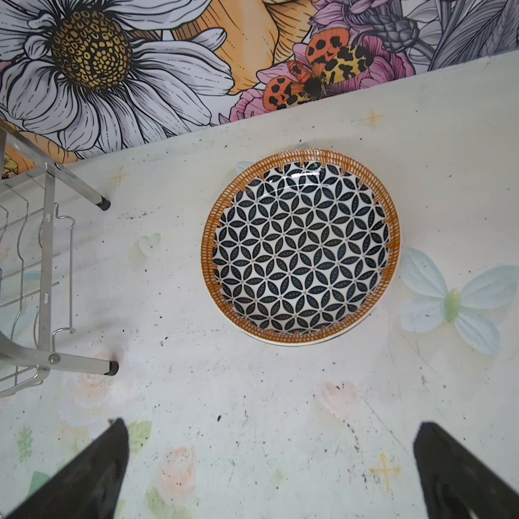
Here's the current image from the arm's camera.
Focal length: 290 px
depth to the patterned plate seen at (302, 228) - 33.3 cm.
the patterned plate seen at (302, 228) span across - 20.0 cm.
